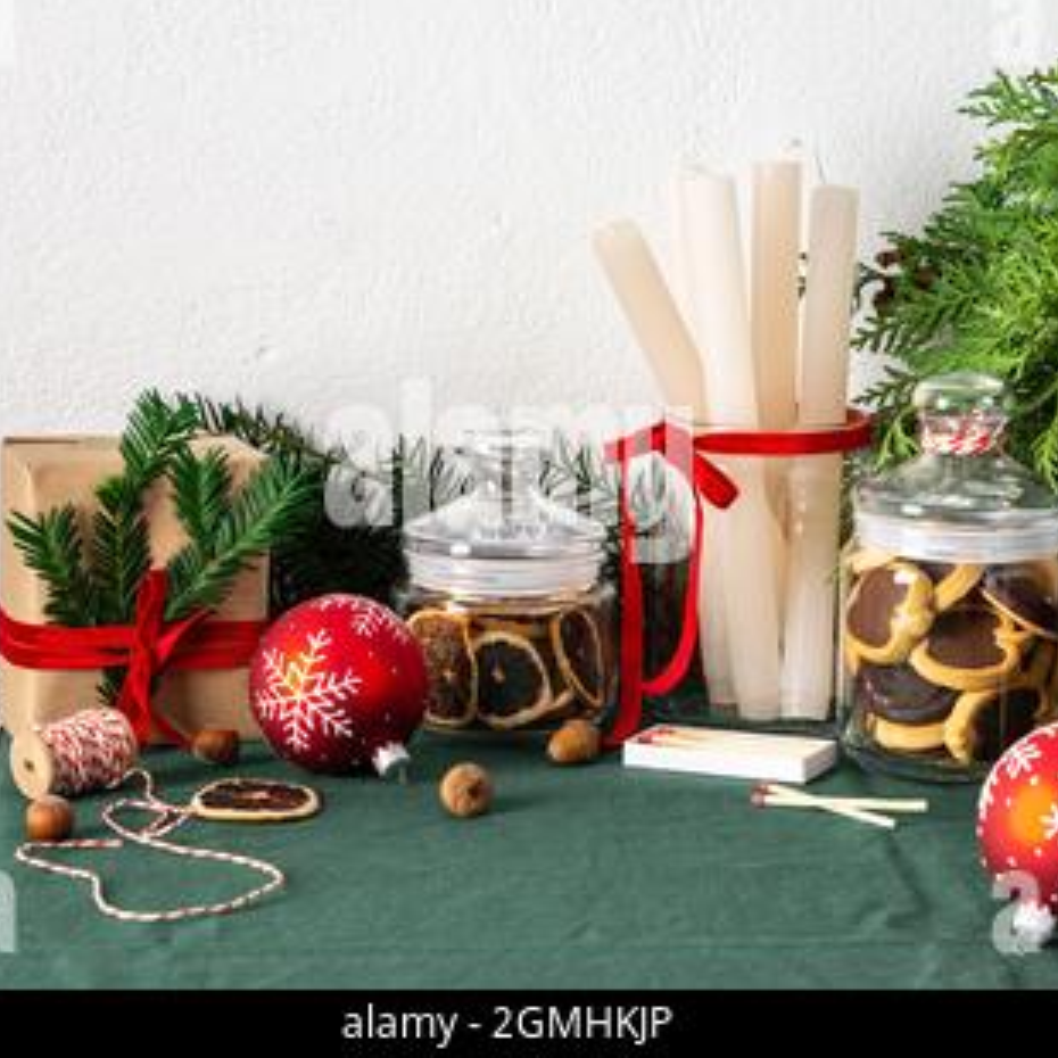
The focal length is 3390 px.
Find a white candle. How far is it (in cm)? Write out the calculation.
Pixel: (735, 411)
Edge pixels: (701, 172), (762, 718)
Size in the image = sqrt((762 - 701)^2 + (718 - 172)^2) = 549 px
True size ≈ 25.0 cm
Distance from the camera = focal length * true size / size in the image = 3390 * 25.0 / 549 = 154.4 cm
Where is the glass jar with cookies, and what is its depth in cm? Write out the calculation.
Pixel: (953, 598)
Edge pixels: (940, 779), (974, 373)
Size in the image = sqrt((974 - 940)^2 + (779 - 373)^2) = 407 px
True size ≈ 17.2 cm
Distance from the camera = focal length * true size / size in the image = 3390 * 17.2 / 407 = 143.3 cm
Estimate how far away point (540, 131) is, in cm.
164.8
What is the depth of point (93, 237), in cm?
164.1
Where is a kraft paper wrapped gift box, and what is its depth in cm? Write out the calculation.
Pixel: (25, 592)
Edge pixels: (39, 438), (189, 732)
Size in the image = sqrt((189 - 39)^2 + (732 - 438)^2) = 330 px
True size ≈ 14.5 cm
Distance from the camera = focal length * true size / size in the image = 3390 * 14.5 / 330 = 149.0 cm
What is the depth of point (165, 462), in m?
1.497
